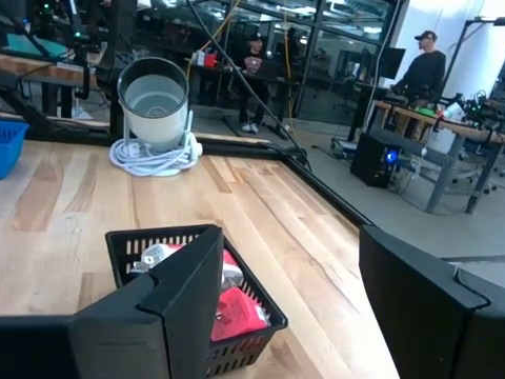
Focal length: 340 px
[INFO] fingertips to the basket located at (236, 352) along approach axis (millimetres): 99
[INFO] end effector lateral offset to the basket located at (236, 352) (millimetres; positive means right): -33
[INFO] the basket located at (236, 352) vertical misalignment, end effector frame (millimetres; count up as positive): -147
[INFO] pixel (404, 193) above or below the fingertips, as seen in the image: above
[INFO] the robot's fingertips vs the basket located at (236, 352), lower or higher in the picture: higher
